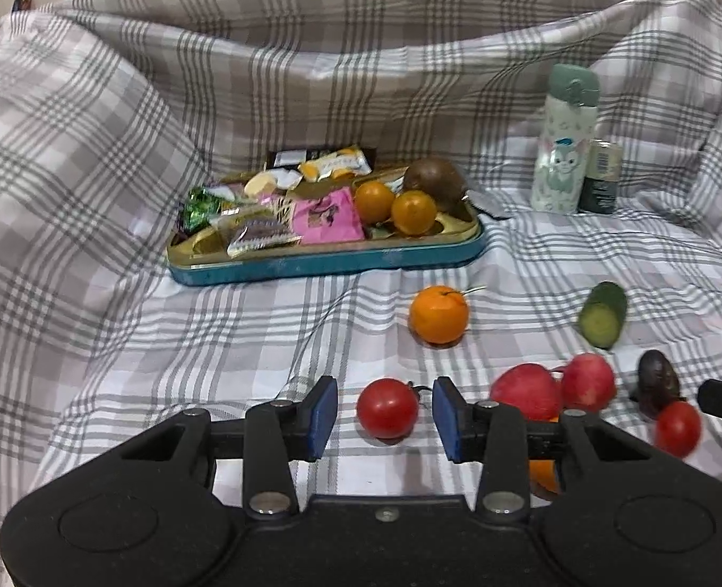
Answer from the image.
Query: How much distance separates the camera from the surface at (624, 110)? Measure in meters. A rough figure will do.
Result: 0.39
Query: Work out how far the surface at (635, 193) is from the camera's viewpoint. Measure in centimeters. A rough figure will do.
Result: 45
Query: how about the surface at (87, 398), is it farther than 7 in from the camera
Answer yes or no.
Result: Yes
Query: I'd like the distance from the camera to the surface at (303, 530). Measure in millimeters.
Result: 55
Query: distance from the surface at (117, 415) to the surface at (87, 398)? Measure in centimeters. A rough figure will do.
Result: 4
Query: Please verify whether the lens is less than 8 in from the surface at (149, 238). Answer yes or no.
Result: No
